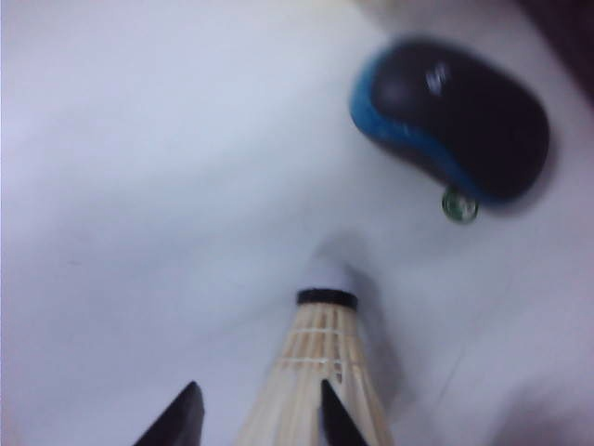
Query: Let me know the depth of the spot at pixel x=58, y=326. Give it in centimeters.
Result: Roughly 19.3 cm.
Query: quick q: the spot at pixel x=180, y=373 under 40 cm from the cam? Reply YES or NO.
Result: YES.
Query: how about the spot at pixel x=333, y=270, is it farther than 10 cm from the camera
Reply YES or NO.
Result: YES.
Query: how far away is the spot at pixel x=327, y=291 from the camera in this shot
Give it in centimeters.
Result: Roughly 17.4 cm.
